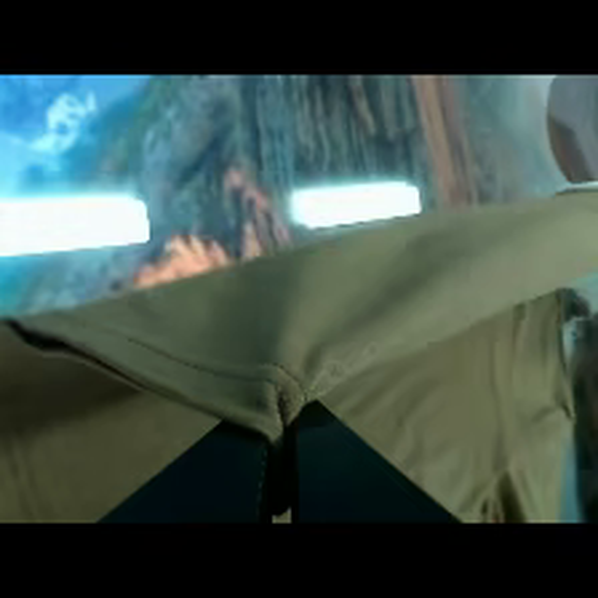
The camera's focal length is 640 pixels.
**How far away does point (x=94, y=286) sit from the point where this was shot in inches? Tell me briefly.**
The scene depth at point (x=94, y=286) is 13.3 in.

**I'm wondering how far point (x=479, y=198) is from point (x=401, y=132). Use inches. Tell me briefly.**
The distance of point (x=401, y=132) from point (x=479, y=198) is about 5.0 in.

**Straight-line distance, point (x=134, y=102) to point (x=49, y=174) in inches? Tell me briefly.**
Point (x=134, y=102) and point (x=49, y=174) are 2.8 in apart.

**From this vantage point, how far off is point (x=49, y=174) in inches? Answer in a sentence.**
Seen from the camera, point (x=49, y=174) lies at a depth of 12.9 in.

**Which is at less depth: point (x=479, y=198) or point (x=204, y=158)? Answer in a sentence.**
Of point (x=479, y=198) and point (x=204, y=158), the lower depth value goes to point (x=204, y=158).

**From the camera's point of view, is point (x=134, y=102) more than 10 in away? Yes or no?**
yes

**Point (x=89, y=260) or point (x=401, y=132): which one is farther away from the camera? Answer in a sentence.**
Between point (x=401, y=132) and point (x=89, y=260), the one that lies farther from the camera is point (x=401, y=132).

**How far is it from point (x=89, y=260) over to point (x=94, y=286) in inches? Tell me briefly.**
The distance of point (x=89, y=260) from point (x=94, y=286) is about 0.6 in.

